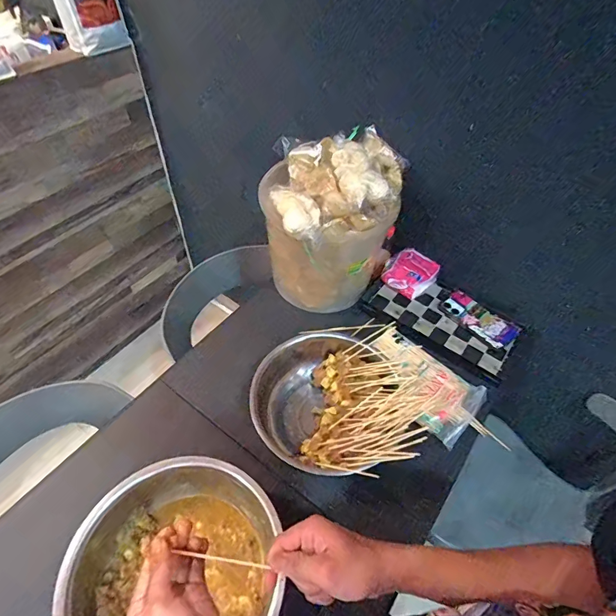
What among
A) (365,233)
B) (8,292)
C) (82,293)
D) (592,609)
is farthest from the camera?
(82,293)

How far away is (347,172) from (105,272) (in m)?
1.111

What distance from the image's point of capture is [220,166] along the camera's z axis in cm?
130.8

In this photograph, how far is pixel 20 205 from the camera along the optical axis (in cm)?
118.1

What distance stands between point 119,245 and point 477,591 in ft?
4.815

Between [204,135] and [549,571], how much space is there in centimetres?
132.1

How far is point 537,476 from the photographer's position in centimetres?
107.1

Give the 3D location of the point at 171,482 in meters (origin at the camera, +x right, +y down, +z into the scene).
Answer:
(-0.232, 0.296, 0.693)

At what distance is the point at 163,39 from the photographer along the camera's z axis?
1.163 m

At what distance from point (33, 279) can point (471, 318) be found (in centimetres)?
132.2

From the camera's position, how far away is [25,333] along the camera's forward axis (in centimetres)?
135.1

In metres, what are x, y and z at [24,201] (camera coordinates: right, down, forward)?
(-0.821, -0.308, 1.179)

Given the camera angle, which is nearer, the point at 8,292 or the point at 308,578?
the point at 308,578

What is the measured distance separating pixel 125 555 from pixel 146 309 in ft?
3.784

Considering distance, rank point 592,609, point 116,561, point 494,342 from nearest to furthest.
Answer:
point 592,609
point 116,561
point 494,342

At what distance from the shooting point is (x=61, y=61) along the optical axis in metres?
1.131

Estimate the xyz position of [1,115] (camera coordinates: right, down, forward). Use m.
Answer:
(-0.777, -0.487, 1.033)

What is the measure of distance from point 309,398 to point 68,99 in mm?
1057

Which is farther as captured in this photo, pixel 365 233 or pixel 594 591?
pixel 365 233

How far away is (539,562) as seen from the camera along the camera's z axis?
15.72 inches

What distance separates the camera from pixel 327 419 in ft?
2.580

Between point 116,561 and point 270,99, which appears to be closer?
point 116,561

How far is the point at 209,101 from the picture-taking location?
1212 mm
